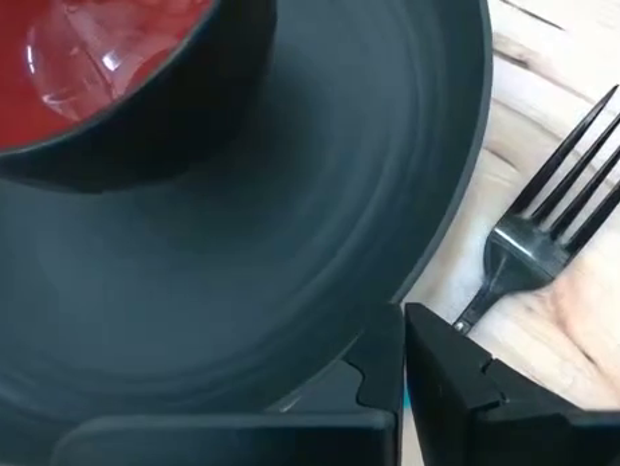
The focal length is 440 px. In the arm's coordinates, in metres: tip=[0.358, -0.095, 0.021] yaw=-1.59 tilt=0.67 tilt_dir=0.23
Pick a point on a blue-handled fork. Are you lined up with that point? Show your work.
Blue-handled fork: pixel (561, 190)
Where the gripper would land if it went straight down: (413, 331)
Error right in the image ~ 0.050 m
Error up in the image ~ 0.046 m
Image right, in the arm's axes = (cos(yaw), sin(yaw)) = (cos(-1.59), sin(-1.59)) = (-0.019, -1.000)
Image up, in the arm's axes = (-sin(yaw), cos(yaw)) = (1.000, -0.019)
Move = error right * image right + error up * image up = 0.050 * (-0.019, -1.000) + 0.046 * (1.000, -0.019) = (0.045, -0.051) m
Goal = tip + move = (0.358, -0.095) + (0.045, -0.051) = (0.403, -0.146) m
Length of the move = sqrt(0.045**2 + (-0.051)**2) = 0.068 m
Lined up (within 0.02 m)? 0.068 >= 0.02, so no
